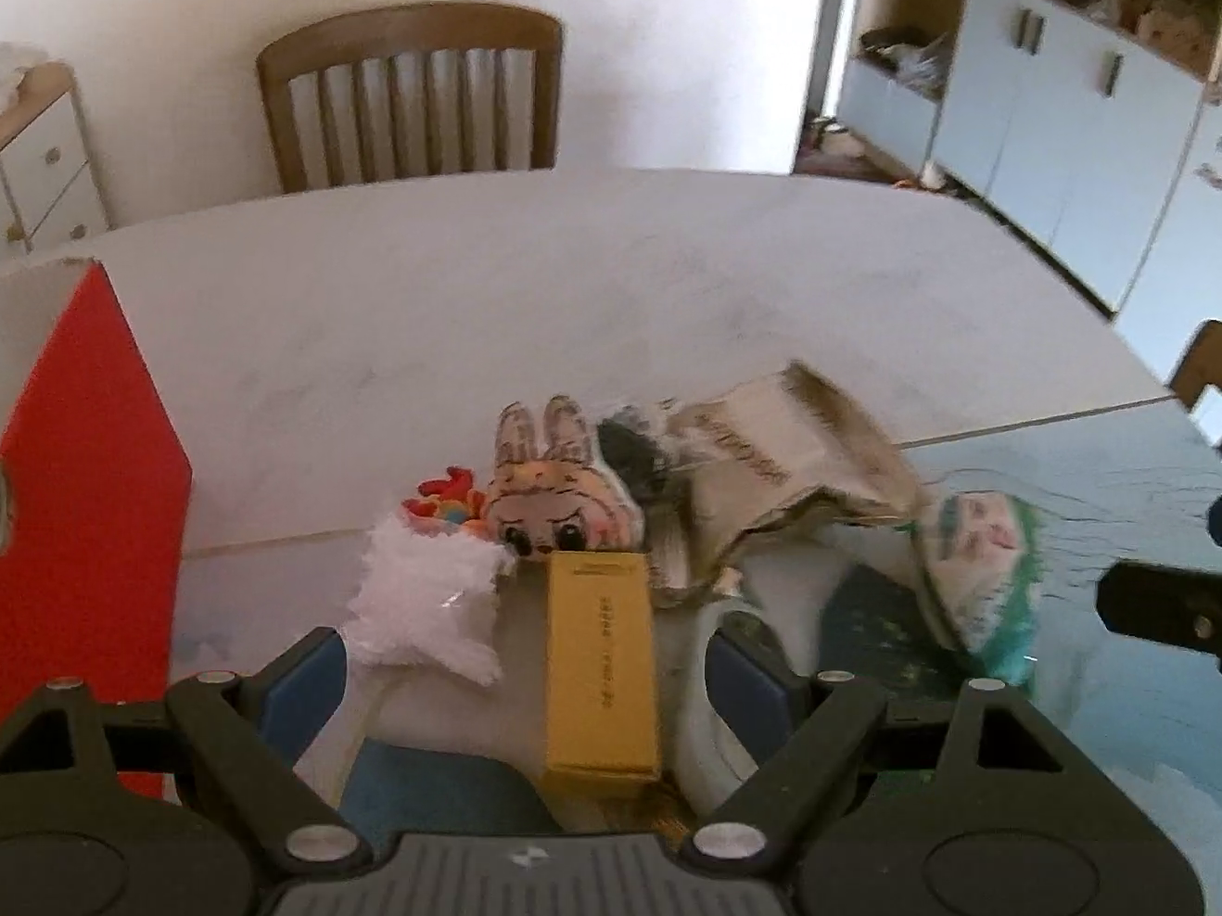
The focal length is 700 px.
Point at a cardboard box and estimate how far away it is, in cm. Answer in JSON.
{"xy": [604, 747], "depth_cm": 17.1}
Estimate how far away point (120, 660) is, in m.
0.18
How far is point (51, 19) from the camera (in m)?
0.70
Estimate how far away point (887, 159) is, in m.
2.32
